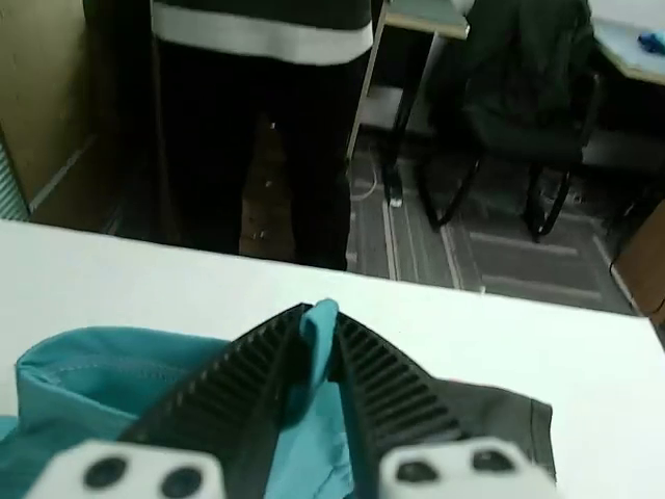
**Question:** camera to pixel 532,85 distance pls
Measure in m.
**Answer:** Maybe 1.71 m.

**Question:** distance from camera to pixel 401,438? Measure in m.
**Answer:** Its depth is about 0.08 m.

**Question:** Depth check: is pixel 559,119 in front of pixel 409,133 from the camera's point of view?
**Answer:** yes

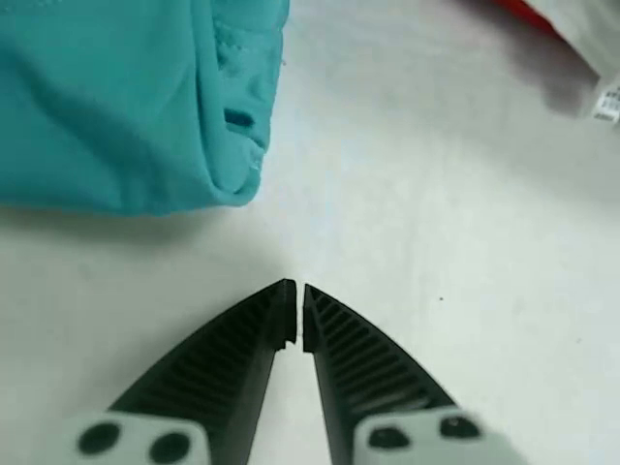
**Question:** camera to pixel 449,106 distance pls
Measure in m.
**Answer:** Maybe 0.15 m.

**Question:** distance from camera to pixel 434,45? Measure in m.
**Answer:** Its depth is about 0.14 m.

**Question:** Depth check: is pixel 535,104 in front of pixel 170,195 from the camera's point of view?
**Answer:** no

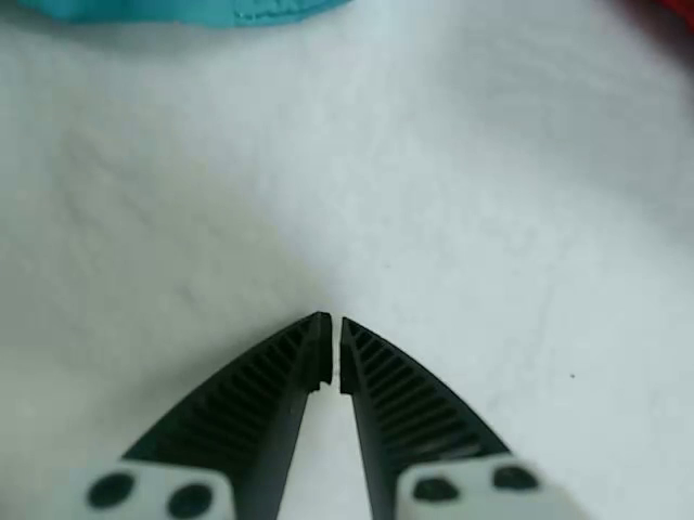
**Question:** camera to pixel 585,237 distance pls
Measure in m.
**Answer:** Maybe 0.14 m.

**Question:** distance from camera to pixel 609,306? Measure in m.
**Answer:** Its depth is about 0.14 m.

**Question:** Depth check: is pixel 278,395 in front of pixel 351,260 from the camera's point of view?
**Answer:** yes

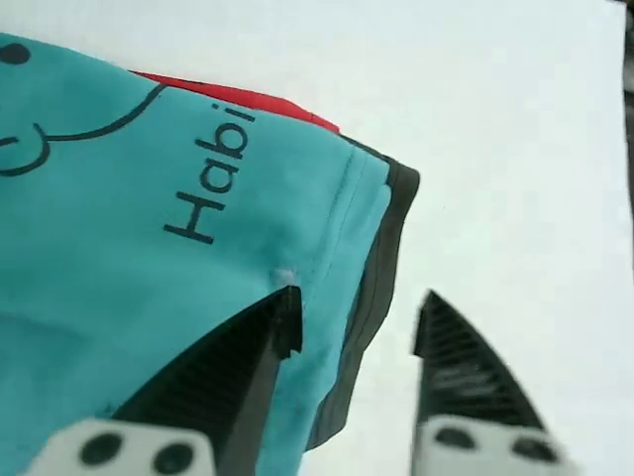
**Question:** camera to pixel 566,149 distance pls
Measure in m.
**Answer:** Maybe 0.31 m.

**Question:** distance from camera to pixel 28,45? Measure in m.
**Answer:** Its depth is about 0.16 m.

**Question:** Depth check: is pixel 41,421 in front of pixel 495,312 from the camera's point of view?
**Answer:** yes

